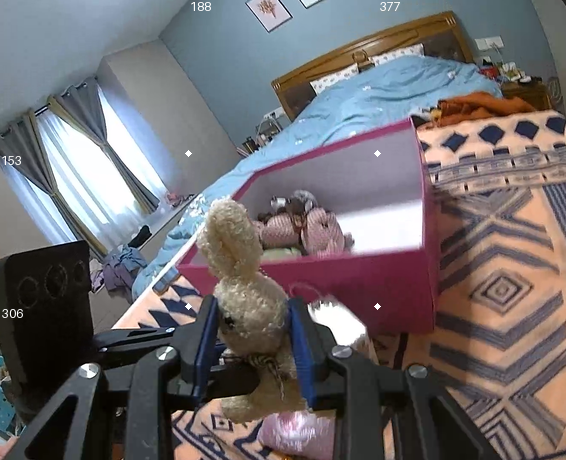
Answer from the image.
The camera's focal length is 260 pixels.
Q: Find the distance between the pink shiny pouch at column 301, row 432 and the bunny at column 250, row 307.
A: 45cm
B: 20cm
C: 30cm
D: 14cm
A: D
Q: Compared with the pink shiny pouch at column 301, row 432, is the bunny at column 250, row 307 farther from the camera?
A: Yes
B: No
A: B
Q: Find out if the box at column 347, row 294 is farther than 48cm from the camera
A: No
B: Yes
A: A
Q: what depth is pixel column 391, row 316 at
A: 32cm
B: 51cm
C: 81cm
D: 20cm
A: D
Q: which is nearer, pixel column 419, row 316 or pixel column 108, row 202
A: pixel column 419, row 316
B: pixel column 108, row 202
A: A
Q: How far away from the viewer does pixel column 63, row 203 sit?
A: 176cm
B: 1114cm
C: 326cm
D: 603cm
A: A
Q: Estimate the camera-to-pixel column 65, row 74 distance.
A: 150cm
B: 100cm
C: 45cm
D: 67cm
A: A
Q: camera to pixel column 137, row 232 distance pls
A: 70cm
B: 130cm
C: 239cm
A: C
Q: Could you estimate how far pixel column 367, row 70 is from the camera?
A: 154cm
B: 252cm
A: A
